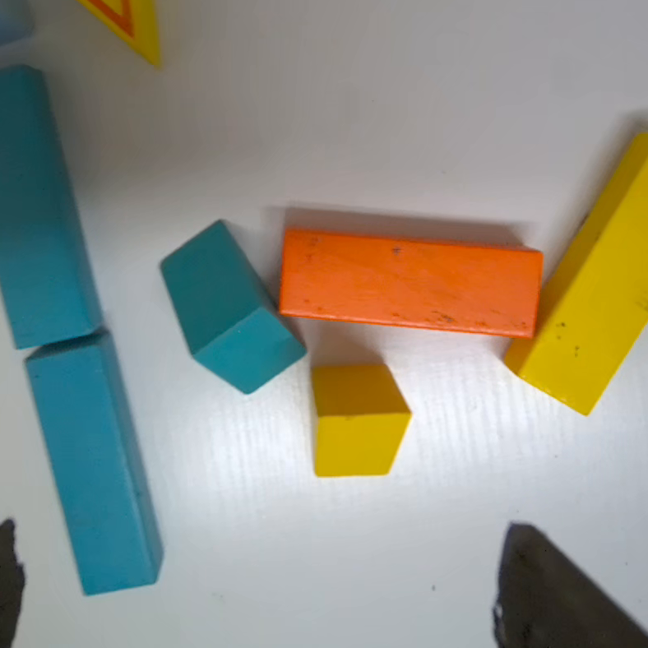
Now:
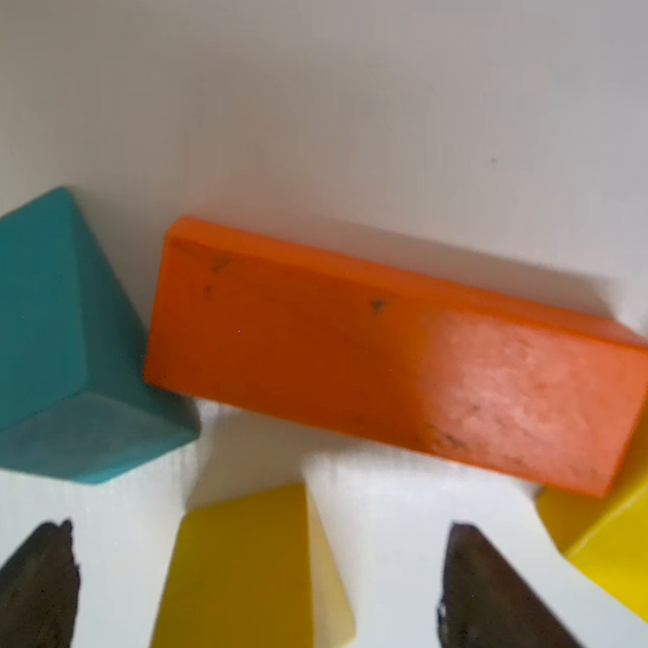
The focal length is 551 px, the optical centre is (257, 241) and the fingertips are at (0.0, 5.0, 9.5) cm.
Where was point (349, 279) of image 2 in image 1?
[380, 239]
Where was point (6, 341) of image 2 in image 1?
[208, 297]
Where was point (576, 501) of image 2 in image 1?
[517, 342]
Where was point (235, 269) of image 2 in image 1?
[321, 243]
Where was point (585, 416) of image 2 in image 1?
[512, 293]
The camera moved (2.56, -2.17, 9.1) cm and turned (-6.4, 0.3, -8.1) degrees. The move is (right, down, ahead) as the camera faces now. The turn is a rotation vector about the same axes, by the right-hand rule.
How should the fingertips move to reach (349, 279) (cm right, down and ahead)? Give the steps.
In image 1: (380, 239)
Lens distortion: small
With the camera's turn undone = (380, 239) rotated by (6.4, -0.3, 8.1) degrees = (381, 195)
Shift in y = 195 - 279 = -84 px
Pixels from centre = 195 - 241 = -46 px
Depth = (focal length * move down - pixels from centre * move ahead) / shift = (551 * (-2.17) - (-46) * 9.1) / (-84) = (-1195.67 - (-418.6)) / (-84) = -777.07 / (-84) = 9.3 cm
Right of the camera = (x - centre x) * depth / focal length = (349 - 257) * 9.3 / 551 = 1.6 cm
Down from the camera = (y - centre y) * depth / focal length = (279 - 241) * 9.3 / 551 = 0.6 cm
Offset = (right, down, depth) - fingertips = (1.6, 0.6, 9.3) - (0.0, 5.0, 9.5) = (1.6, -4.4, -0.2) cm
Would closing now pinch that exact spot? no
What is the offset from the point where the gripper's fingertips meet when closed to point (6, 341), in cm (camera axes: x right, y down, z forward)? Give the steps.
In image 1: (208, 297)
Lens distortion: small
With the camera's turn undone = (208, 297) rotated by (6.4, -0.3, 8.1) degrees = (202, 228)
Shift in x = 202 - 6 = 196 px
Pixels from centre = 202 - 257 = -55 px
Depth = (focal length * move right - pixels from centre * move ahead) / shift = (551 * 2.56 - (-55) * 9.1) / 196 = (1410.56 - (-500.5)) / 196 = 1911.06 / 196 = 9.8 cm
Right of the camera = (x - centre x) * depth / focal length = (6 - 257) * 9.8 / 551 = -4.5 cm
Down from the camera = (y - centre y) * depth / focal length = (341 - 241) * 9.8 / 551 = 1.8 cm
Offset = (right, down, depth) - fingertips = (-4.5, 1.8, 9.8) - (0.0, 5.0, 9.5) = (-4.5, -3.2, 0.3) cm
Would closing now pinch that exact spot? no
